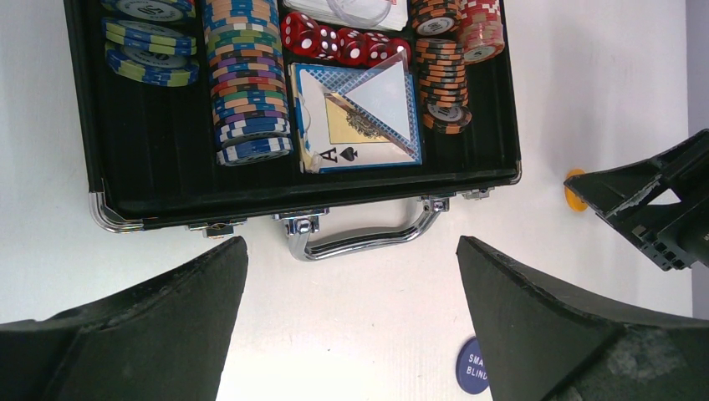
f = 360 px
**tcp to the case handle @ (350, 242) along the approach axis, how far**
Close to 56 mm.

